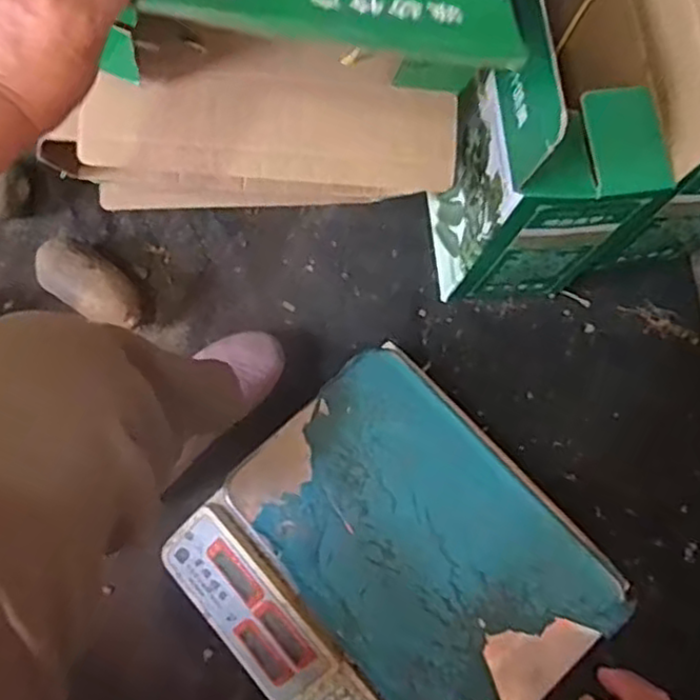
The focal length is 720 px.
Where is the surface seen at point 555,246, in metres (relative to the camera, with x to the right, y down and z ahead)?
(0.196, -0.102, 0.731)

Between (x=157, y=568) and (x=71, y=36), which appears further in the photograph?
(x=157, y=568)

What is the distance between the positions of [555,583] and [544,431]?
18.7cm

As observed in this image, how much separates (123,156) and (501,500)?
470 millimetres

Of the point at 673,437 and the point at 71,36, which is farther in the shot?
the point at 673,437

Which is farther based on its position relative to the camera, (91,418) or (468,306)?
(468,306)

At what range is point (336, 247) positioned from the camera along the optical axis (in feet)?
2.847

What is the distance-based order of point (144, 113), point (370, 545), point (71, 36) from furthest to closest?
point (370, 545), point (144, 113), point (71, 36)

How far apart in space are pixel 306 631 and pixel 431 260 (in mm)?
440

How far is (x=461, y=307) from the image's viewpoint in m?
0.867

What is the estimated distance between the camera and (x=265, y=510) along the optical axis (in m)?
0.686

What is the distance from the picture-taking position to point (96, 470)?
336 millimetres

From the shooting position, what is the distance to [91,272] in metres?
0.760

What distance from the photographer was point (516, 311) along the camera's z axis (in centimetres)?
87.5

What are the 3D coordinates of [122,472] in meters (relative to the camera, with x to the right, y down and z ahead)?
(-0.116, 0.062, 0.355)

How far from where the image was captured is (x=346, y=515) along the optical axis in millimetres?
688

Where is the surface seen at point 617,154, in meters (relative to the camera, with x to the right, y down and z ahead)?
(0.221, -0.166, 0.634)

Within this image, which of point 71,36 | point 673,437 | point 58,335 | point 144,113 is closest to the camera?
point 58,335

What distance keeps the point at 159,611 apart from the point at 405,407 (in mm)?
322

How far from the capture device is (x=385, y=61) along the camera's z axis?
660 millimetres

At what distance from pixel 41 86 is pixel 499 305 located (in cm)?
60.8

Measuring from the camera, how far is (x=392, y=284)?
86.0cm

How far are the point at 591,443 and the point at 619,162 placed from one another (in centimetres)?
32.7
